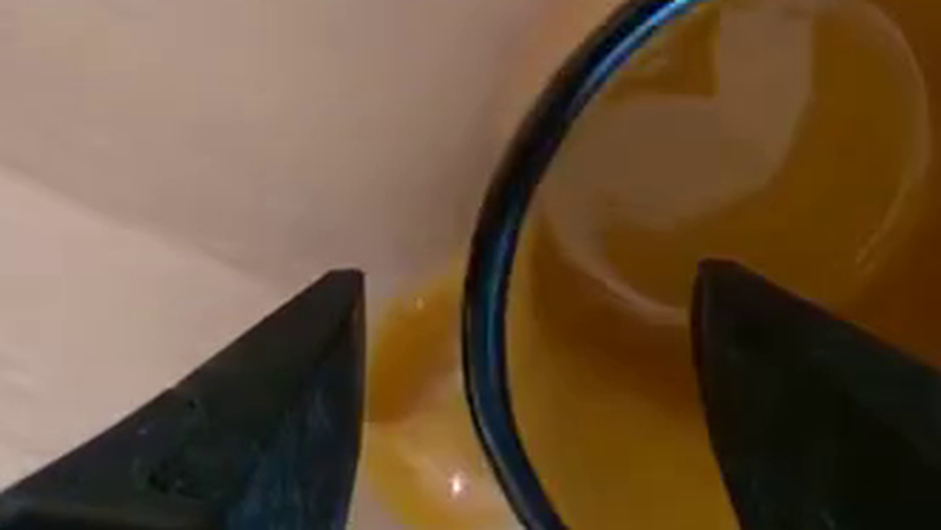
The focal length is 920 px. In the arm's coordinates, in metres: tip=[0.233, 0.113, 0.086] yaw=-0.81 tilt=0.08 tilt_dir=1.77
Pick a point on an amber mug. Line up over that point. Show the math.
Amber mug: at (902, 236)
Where the gripper would land: (535, 308)
Gap right in the picture ≈ 0.078 m
Gap up in the picture ≈ -0.024 m (as if seen from straight overhead; perspective puts the point's pixel above the landing spot)
Picture right, in the arm's axes = (cos(yaw), sin(yaw)) = (cos(-0.81), sin(-0.81)) = (0.689, -0.724)
Picture up, in the arm's axes = (-sin(yaw), cos(yaw)) = (0.724, 0.689)
Move = gap right × picture right + gap up × picture up = 0.078 × (0.689, -0.724) + (-0.024) × (0.724, 0.689) = (0.036, -0.073) m
New position = tip + move = (0.233, 0.113) + (0.036, -0.073) = (0.269, 0.040) m
Distance to move = √(0.036² + (-0.073)²) = 0.081 m
Already lined up (within 0.02 m)? 0.081 ≥ 0.02, so no
